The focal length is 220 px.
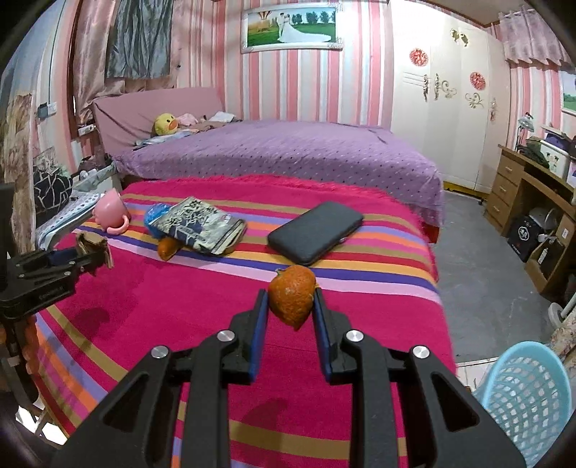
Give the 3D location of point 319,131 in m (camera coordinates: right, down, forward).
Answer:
(0.214, -0.736, 1.437)

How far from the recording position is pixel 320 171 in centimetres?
95.6

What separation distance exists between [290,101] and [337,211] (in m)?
2.732

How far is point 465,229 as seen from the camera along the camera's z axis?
52.12 inches

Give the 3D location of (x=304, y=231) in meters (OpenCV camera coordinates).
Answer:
(0.022, -0.007, 0.315)

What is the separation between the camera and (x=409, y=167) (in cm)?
85.6

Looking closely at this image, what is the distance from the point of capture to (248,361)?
0.069 meters

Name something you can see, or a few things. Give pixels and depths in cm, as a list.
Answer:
- orange peel (291, 295): 11.8 cm
- striped table (360, 317): 21.0 cm

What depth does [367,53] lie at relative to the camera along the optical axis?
74.73 inches

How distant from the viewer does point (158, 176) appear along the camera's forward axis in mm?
1165

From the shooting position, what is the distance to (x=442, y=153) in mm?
1834

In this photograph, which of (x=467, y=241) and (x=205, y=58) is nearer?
(x=467, y=241)

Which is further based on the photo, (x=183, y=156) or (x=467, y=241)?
(x=467, y=241)

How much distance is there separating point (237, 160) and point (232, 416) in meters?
1.043

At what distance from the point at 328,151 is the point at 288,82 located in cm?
210.8

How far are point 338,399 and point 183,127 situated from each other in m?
2.346

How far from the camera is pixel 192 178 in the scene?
50.7 centimetres

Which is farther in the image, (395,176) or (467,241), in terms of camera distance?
(467,241)
